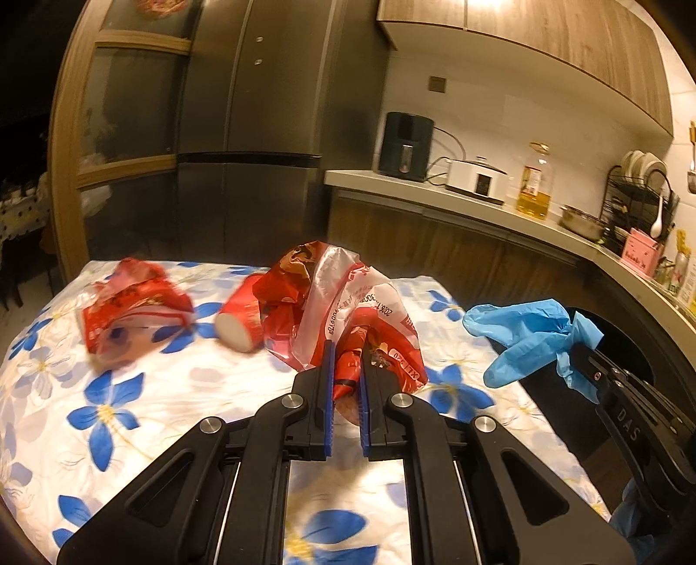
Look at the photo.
Any red paper cup in view? Return a boolean.
true

